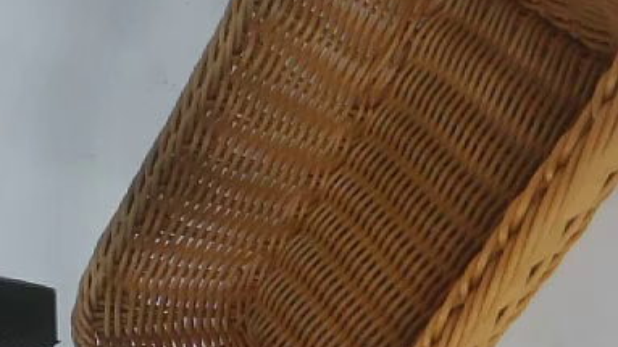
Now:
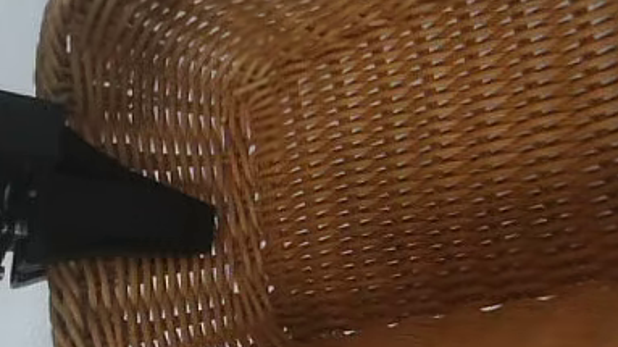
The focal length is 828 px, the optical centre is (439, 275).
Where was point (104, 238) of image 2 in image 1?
moved
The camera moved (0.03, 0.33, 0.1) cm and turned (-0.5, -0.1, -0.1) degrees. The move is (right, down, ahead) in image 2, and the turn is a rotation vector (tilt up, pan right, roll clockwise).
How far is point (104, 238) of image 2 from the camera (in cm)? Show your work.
In image 1: it moved, so can't triangulate
Depth by eye ≈ 29.5 cm
